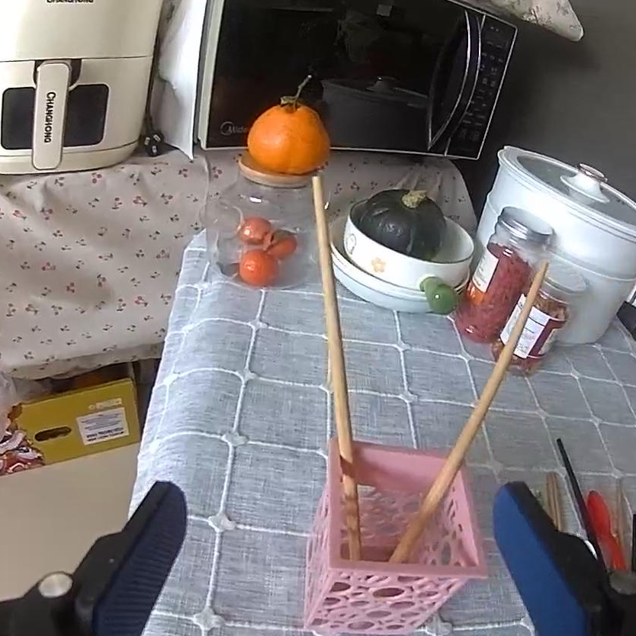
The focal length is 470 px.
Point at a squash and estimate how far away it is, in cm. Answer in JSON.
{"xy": [406, 222], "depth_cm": 46.9}
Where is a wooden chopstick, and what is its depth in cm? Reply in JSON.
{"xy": [454, 463], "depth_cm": 23.7}
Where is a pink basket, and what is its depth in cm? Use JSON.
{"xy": [348, 597], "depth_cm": 21.2}
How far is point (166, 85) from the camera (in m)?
0.475
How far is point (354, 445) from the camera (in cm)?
23.6
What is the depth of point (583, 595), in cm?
7.0
